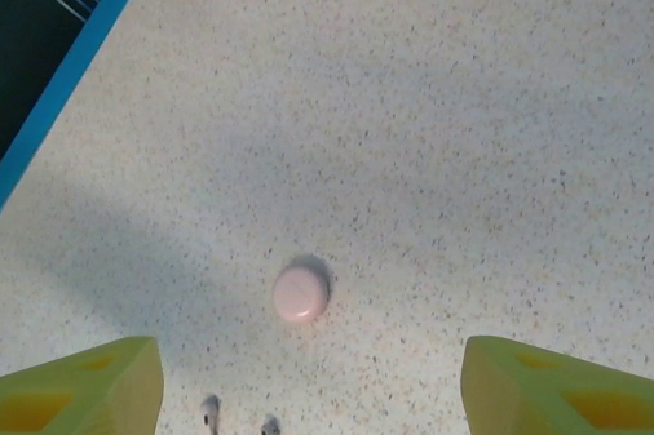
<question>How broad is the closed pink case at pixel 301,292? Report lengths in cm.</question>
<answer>4.8 cm.</answer>
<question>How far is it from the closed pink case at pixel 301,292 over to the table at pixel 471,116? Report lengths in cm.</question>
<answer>21.1 cm.</answer>
